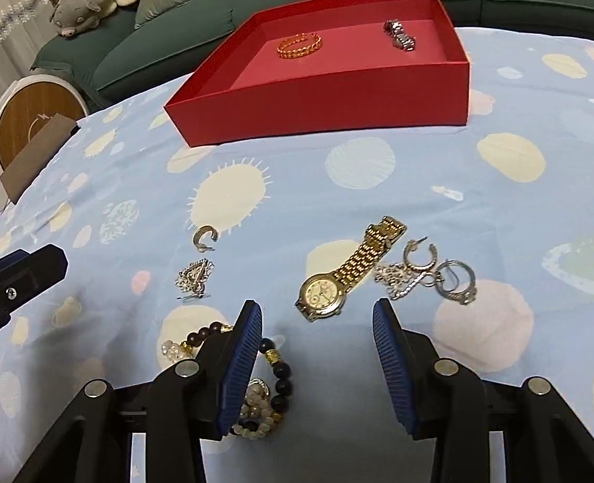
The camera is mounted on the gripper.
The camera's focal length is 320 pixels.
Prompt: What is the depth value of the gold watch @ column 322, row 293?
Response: Somewhere near 15.8 cm.

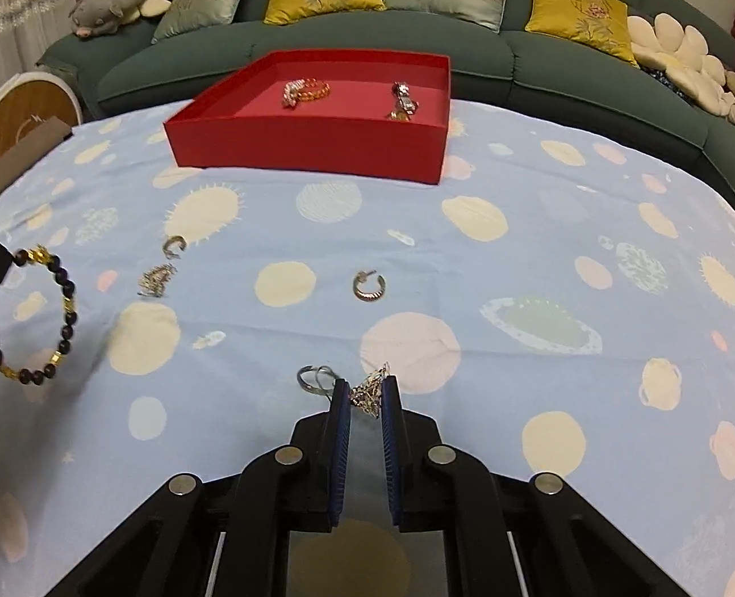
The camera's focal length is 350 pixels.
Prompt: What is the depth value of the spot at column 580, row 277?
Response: Somewhere near 19.5 cm.

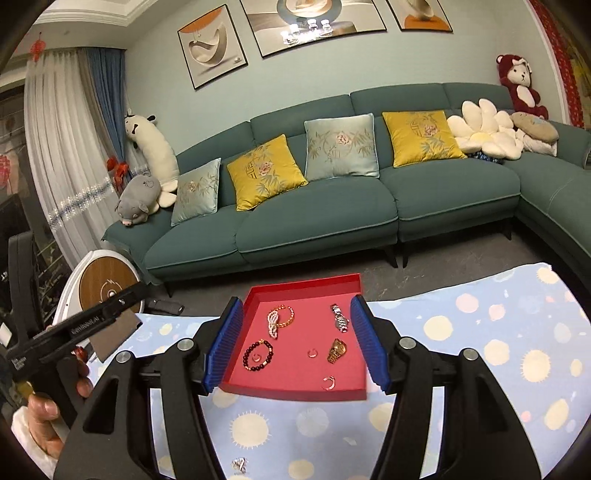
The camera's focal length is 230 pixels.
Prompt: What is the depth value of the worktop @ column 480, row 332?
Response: Somewhere near 25.5 cm.

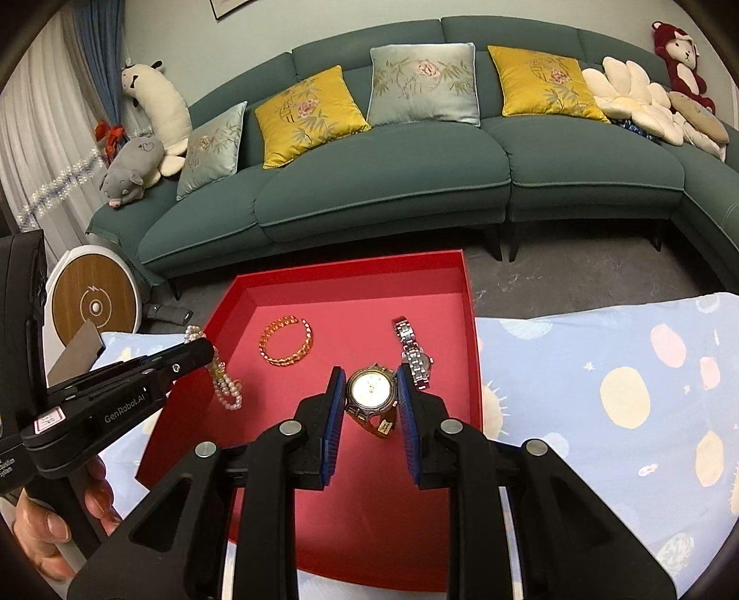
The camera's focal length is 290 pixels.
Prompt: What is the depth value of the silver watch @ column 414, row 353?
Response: Somewhere near 21.8 cm.

